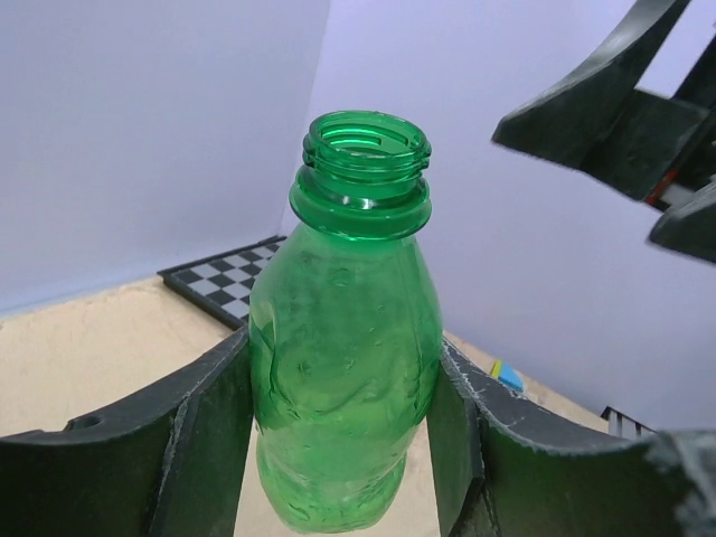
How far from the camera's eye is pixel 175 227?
72.7cm

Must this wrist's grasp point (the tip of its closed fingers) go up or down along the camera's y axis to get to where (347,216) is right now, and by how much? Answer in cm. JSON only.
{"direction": "up", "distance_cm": 3.5}

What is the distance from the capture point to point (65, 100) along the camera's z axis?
504mm

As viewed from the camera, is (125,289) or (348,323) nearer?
(348,323)

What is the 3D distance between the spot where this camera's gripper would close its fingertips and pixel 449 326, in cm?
70.4

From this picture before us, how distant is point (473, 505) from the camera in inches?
3.20

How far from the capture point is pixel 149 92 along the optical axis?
58.6 cm

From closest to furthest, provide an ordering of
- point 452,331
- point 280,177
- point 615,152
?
point 615,152 < point 452,331 < point 280,177

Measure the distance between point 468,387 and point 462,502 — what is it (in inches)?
0.92

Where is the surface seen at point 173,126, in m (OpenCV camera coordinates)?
(-0.283, -0.215, 0.641)

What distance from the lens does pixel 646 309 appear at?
0.665 meters

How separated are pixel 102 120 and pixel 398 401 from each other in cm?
60.4

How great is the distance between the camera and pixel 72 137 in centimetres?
52.8

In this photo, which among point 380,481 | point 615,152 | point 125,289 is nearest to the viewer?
point 380,481

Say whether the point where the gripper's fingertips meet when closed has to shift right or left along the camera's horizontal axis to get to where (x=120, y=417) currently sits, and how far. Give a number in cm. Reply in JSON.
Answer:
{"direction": "left", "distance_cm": 3.6}

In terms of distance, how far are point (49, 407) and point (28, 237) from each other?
23.1cm

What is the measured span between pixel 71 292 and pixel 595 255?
0.777 meters

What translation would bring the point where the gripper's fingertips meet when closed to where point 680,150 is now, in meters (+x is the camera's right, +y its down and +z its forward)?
(0.161, -0.083, 0.061)

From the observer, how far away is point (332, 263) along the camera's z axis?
9.3 cm

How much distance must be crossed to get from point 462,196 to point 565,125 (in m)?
0.552

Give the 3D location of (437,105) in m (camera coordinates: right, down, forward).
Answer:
(0.126, -0.287, 0.752)

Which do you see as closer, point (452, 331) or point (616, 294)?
point (616, 294)

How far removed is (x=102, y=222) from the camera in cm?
60.9

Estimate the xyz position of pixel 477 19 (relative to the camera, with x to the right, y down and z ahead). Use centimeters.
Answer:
(18.0, -40.5, 69.3)

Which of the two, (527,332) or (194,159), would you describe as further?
(527,332)

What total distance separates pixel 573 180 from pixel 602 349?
279mm

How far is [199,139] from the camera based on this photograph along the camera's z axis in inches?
27.14
